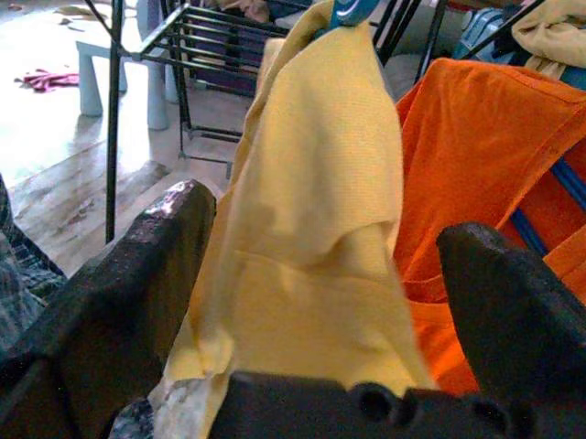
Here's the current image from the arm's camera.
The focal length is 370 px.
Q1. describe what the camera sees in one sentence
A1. A yellow cloth hangs between the dark gripper fingers, with orange fabric to the right and a dark metal rack and a small light-coloured table or stool behind it.

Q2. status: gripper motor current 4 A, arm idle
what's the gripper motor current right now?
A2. The gripper motor current is 4 A.

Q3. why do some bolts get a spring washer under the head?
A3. A spring washer is meant to help keep the bolt from working loose under vibration.

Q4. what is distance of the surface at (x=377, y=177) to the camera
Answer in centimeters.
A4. 9.9 cm.

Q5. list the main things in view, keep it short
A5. yellow cloth, orange fabric, dark metal rack, gripper fingers, small light table or stool

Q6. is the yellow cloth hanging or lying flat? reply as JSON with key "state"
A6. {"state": "hanging"}

